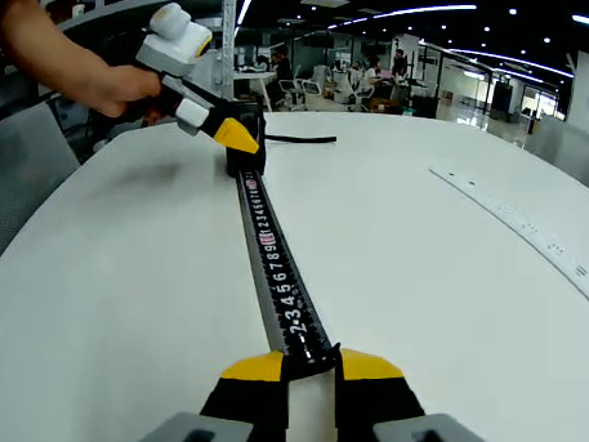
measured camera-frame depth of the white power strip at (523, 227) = 24 centimeters
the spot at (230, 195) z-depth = 28 centimeters
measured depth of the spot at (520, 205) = 29 centimeters
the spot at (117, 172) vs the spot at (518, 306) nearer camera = The spot at (518, 306)
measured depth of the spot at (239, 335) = 14 centimeters
